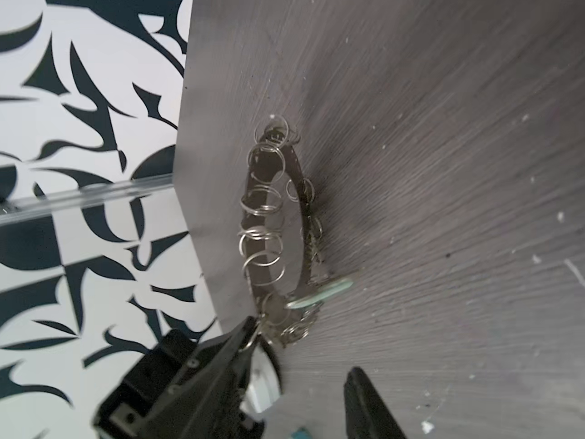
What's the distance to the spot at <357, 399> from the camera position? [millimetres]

83 mm

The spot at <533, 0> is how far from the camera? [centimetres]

11.6 cm

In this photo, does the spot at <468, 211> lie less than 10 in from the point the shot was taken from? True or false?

true

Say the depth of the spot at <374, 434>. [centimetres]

7.1 cm

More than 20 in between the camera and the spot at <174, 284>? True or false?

true

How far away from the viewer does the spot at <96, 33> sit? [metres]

0.448 m

